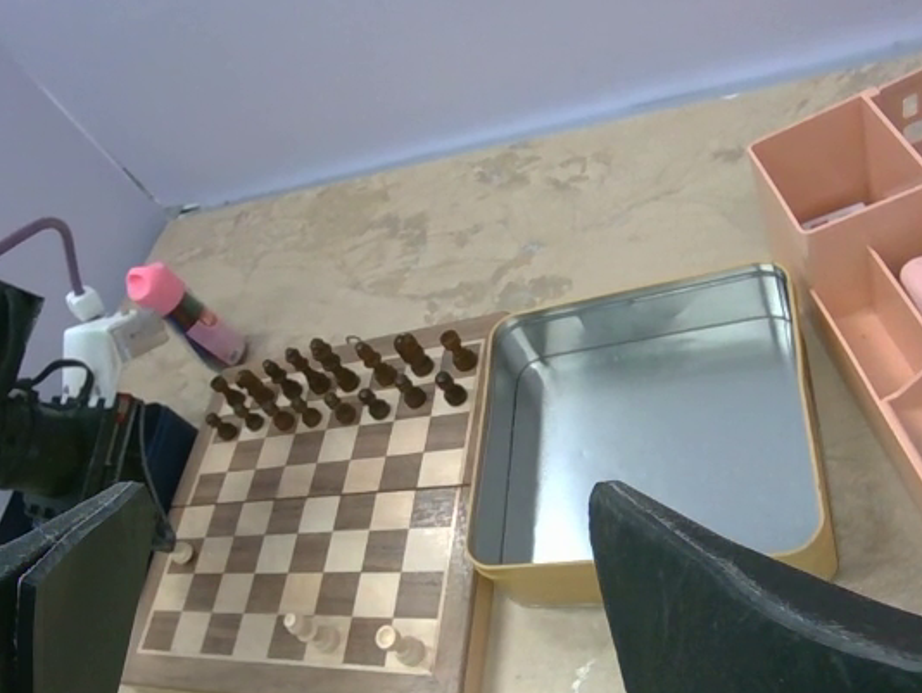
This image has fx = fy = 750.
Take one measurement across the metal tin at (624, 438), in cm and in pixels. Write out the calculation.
Actual size ~ 19.0 cm
Endpoints: (480, 454), (812, 418)
Size in the image = sqrt((812 - 480)**2 + (454 - 418)**2) = 334 px
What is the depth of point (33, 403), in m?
0.460
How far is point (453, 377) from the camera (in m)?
0.543
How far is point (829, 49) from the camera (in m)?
0.564
